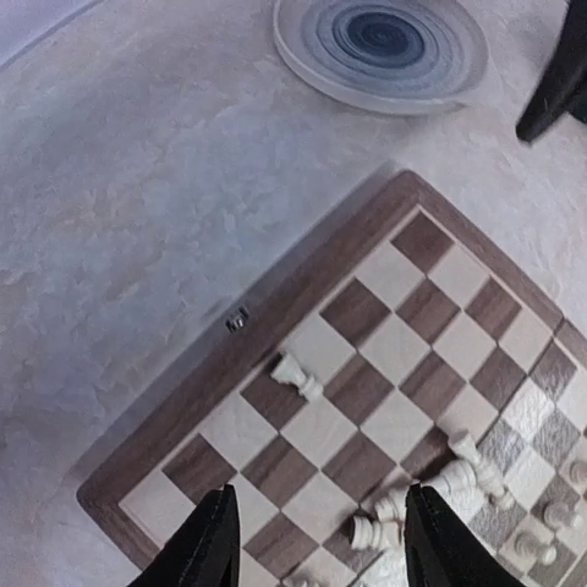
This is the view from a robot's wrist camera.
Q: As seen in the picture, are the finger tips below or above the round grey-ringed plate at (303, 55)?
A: below
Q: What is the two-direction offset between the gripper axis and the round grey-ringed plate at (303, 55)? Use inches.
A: 0.4 in to the left / 4.8 in up
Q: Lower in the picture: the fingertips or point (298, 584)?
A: point (298, 584)
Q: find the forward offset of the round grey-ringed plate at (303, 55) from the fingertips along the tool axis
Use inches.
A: 11.6 in
